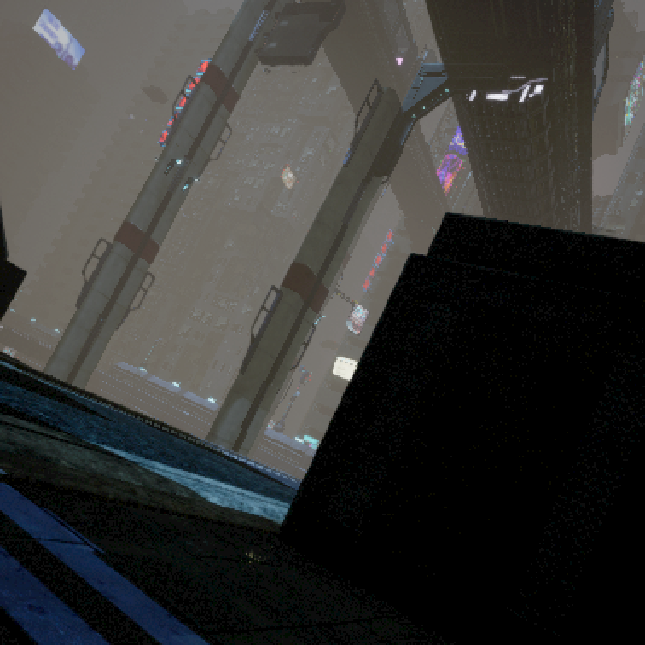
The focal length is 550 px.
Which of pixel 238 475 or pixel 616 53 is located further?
pixel 616 53

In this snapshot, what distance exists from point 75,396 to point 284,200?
7725 centimetres

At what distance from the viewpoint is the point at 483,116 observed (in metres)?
23.1

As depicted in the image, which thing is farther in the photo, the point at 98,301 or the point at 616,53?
the point at 616,53

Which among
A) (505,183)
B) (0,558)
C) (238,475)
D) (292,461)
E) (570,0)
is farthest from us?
(292,461)

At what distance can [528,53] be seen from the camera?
21.4 metres

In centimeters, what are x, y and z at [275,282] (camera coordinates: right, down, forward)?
(-670, -528, 7915)

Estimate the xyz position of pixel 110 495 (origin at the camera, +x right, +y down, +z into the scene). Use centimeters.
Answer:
(-73, 60, 181)

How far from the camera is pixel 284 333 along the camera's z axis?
68.7ft

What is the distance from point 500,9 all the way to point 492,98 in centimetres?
301

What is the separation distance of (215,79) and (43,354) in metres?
43.8

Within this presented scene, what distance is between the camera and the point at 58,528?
130 centimetres

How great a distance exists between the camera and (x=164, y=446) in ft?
16.0

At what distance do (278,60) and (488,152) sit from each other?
1195cm

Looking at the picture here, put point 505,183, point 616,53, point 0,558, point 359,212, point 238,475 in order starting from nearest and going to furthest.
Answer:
point 0,558 < point 238,475 < point 359,212 < point 505,183 < point 616,53

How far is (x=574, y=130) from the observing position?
24047mm

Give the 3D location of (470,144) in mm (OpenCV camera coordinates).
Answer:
(6875, -8116, 27082)

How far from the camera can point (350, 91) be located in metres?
47.7

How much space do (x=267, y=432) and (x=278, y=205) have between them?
3907 cm

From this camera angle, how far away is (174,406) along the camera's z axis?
5889cm

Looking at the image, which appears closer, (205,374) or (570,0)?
(570,0)

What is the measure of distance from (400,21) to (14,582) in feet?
159

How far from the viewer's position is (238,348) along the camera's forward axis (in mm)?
76809
